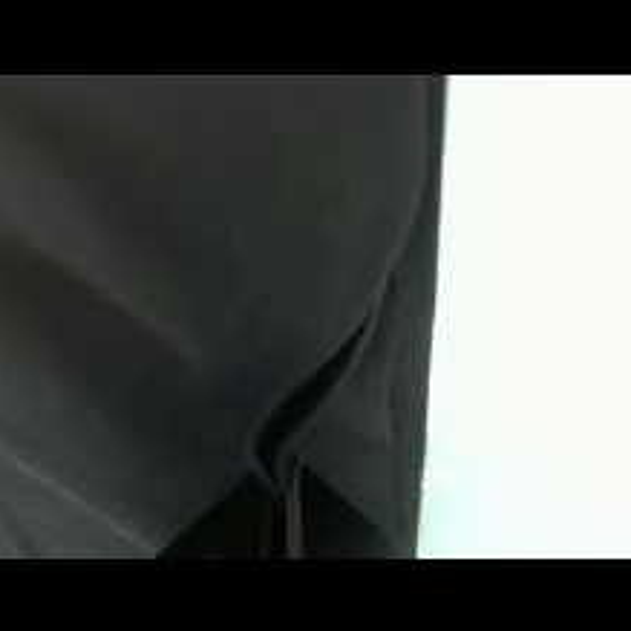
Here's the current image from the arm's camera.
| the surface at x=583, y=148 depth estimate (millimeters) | 167 |
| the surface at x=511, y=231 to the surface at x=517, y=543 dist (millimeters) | 117 |
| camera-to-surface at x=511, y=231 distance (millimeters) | 186 |
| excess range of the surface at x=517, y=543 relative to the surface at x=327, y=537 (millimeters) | 97 |
